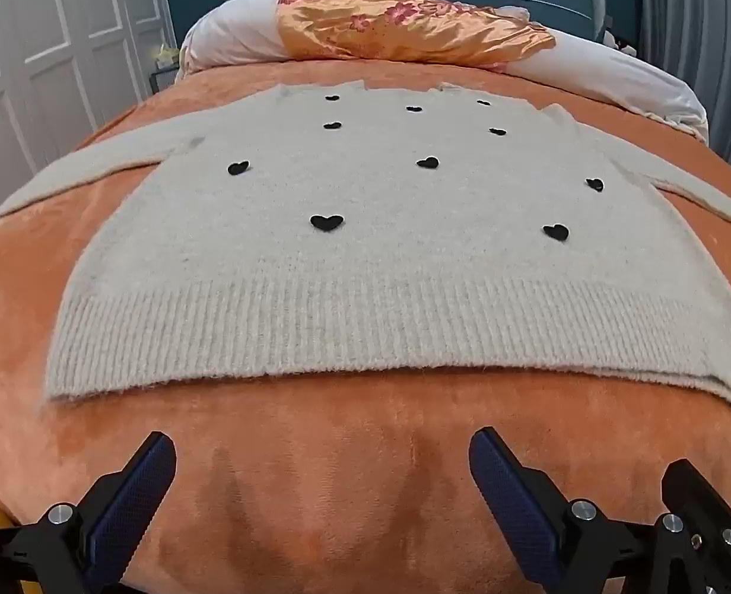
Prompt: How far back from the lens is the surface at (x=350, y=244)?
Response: 21.3 cm

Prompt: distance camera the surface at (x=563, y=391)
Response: 15.2 cm

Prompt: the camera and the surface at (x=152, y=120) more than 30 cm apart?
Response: yes

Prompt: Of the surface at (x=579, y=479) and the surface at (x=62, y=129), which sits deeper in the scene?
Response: the surface at (x=62, y=129)

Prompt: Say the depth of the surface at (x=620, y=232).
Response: 24.0 cm

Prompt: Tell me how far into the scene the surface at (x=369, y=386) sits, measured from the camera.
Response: 15.4 cm

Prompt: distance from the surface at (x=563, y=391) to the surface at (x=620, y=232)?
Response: 17.2 cm

